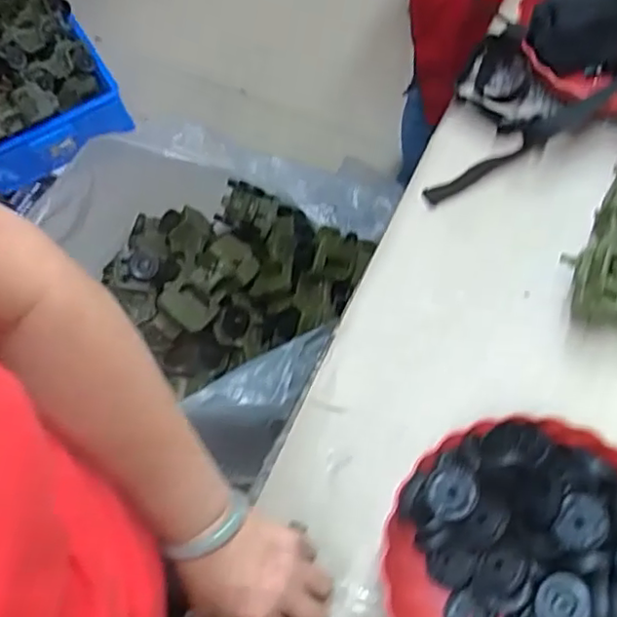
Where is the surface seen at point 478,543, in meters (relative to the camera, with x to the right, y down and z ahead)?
(0.139, 0.193, 0.488)

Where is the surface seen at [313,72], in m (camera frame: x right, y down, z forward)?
(0.023, -0.765, 2.056)

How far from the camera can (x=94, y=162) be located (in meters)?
1.121

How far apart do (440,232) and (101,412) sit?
0.427 m

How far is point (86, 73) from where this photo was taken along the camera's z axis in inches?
65.38

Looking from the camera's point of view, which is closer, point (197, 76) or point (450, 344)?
point (450, 344)

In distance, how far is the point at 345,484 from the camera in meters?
0.576

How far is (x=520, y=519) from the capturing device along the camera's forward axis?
49.2cm

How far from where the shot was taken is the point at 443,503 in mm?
499

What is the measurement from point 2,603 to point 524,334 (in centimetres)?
51.7

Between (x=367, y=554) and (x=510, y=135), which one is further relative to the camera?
(x=510, y=135)

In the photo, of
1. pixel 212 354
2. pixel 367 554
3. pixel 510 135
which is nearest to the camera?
pixel 367 554

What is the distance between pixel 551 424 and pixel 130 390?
0.360 meters

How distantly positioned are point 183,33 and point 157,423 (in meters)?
1.943

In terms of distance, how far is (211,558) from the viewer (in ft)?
1.466

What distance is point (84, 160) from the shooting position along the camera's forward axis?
3.664 ft

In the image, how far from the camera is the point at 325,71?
80.87 inches

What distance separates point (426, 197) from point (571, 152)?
0.175 meters

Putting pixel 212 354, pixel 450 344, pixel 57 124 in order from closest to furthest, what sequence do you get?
pixel 450 344, pixel 212 354, pixel 57 124

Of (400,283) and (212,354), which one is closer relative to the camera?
(400,283)

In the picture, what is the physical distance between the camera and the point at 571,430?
52.4 cm

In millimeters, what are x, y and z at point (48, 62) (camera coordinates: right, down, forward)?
(-642, -610, 1649)

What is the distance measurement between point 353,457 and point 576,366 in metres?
0.238
